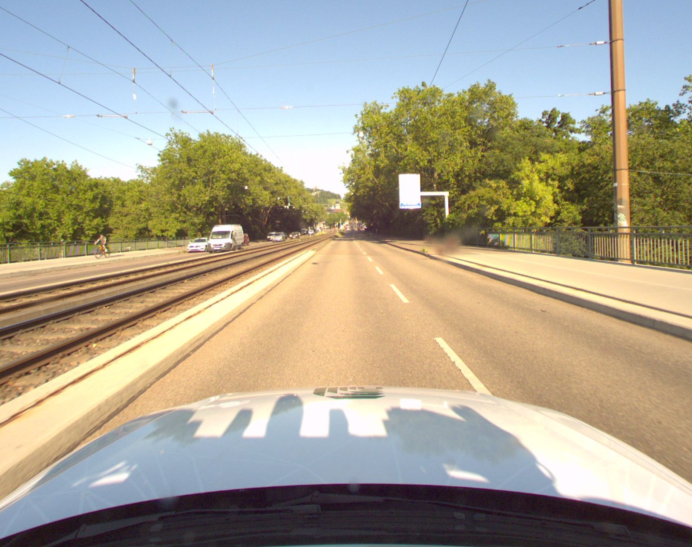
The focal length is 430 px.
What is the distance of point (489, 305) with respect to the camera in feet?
28.1

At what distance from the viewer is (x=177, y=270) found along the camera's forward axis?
16510 mm

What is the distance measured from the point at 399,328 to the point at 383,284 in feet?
17.5

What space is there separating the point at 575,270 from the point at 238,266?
13146 mm

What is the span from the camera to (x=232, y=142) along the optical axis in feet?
230

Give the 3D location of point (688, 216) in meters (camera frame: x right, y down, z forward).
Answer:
(16.47, -2.72, 20.44)

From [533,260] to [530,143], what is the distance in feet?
59.3

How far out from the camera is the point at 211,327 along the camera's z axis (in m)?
6.50

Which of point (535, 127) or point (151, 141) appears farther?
point (535, 127)

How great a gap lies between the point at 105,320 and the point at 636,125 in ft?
114

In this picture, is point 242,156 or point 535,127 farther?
point 242,156

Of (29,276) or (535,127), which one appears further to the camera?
(535,127)

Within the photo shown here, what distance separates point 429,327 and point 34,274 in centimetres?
2292

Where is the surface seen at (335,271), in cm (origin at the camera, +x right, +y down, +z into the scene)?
(-39, -12, 1635)

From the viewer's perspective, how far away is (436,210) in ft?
137

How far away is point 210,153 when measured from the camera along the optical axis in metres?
52.9

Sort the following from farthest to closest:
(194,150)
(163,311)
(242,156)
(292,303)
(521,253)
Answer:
1. (242,156)
2. (194,150)
3. (521,253)
4. (292,303)
5. (163,311)

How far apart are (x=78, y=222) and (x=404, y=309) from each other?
77558 mm

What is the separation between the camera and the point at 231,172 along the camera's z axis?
54.7m

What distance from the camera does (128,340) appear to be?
576 centimetres

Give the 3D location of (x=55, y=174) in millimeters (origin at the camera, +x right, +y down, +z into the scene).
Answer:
(-48337, -16272, 69032)

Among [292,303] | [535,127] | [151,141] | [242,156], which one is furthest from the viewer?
[242,156]

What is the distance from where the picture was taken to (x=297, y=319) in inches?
297
